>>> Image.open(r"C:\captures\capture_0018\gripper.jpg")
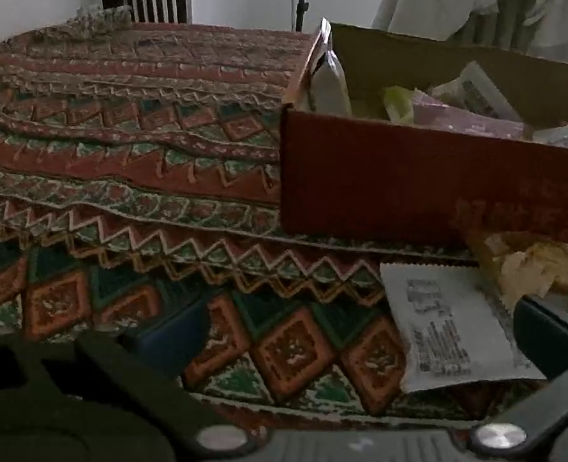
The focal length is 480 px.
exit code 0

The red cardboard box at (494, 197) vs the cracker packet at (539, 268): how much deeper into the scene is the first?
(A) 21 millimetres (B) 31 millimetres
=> B
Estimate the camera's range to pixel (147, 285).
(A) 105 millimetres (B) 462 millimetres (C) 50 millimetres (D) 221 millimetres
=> D
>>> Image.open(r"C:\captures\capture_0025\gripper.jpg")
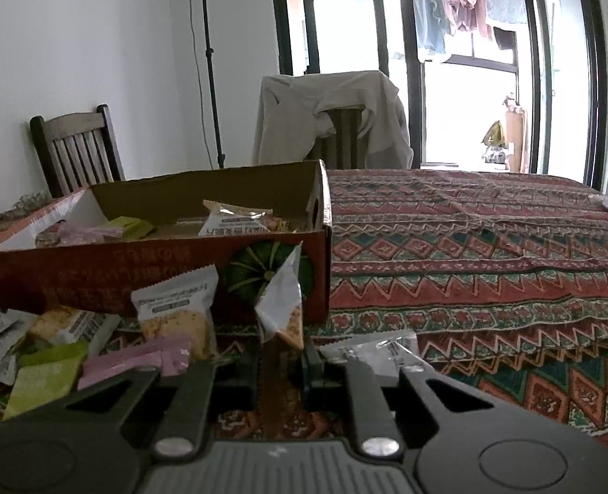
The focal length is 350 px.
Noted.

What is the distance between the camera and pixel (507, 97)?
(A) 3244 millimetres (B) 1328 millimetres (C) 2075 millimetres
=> A
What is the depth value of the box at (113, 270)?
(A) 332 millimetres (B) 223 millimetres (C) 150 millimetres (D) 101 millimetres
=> B
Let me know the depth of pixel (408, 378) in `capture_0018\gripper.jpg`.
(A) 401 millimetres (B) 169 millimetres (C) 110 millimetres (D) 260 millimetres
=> B
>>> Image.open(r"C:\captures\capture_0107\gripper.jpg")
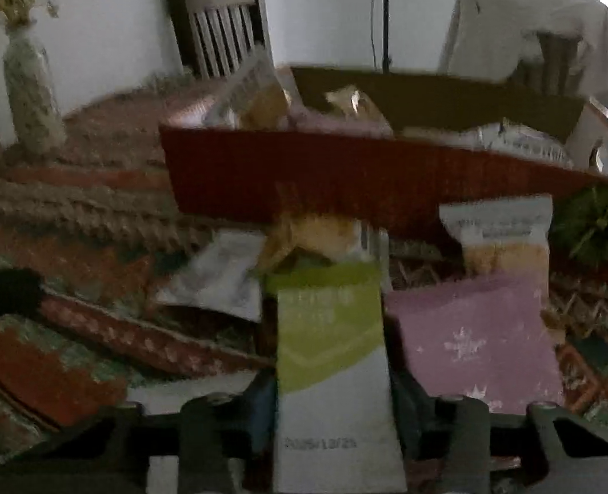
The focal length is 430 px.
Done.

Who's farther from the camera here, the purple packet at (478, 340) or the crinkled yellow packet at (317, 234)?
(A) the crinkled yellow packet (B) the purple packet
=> A
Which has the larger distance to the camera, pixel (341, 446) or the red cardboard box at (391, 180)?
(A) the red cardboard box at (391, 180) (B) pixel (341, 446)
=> A
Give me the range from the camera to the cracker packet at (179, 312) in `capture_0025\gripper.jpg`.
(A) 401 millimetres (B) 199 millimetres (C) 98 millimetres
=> B
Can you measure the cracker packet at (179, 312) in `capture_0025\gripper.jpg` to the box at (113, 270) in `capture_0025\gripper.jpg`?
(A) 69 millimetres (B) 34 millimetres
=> A
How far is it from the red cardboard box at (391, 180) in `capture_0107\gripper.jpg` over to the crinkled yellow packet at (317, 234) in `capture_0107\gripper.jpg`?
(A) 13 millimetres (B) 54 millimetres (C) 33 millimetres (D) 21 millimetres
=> B
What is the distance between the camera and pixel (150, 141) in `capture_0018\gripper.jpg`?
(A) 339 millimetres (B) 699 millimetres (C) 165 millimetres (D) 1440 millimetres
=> A
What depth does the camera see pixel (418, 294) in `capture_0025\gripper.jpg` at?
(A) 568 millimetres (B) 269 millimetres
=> B
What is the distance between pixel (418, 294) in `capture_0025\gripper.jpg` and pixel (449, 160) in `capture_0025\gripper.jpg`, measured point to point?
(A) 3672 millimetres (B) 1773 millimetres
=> A
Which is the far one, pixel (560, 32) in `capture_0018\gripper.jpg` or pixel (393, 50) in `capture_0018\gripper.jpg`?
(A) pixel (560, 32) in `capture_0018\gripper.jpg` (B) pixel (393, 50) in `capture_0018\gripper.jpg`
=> A
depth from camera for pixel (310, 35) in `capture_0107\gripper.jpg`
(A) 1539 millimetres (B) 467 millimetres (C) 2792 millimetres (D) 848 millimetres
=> A
